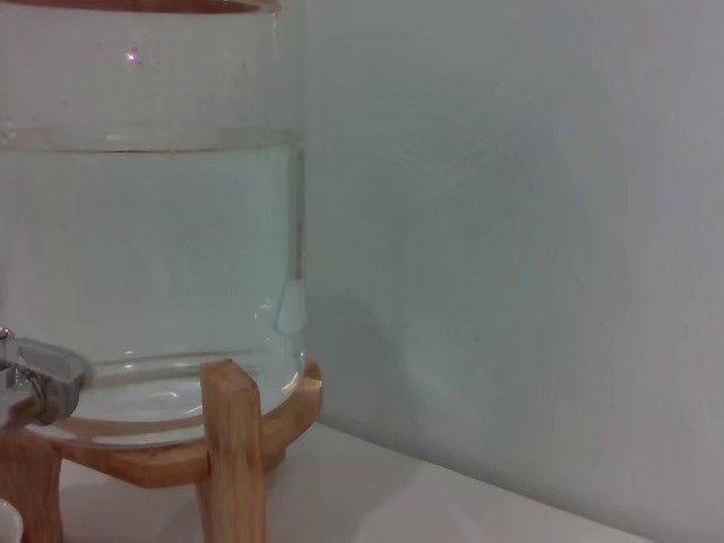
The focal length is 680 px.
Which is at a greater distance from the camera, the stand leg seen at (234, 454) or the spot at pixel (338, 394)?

the spot at pixel (338, 394)

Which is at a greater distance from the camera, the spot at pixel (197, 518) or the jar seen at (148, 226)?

the spot at pixel (197, 518)

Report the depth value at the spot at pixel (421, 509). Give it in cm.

about 43.6 centimeters

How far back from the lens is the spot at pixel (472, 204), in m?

about 0.424 meters

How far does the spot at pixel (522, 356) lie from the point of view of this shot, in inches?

about 17.1 inches

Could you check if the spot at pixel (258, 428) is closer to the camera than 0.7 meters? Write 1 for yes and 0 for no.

1

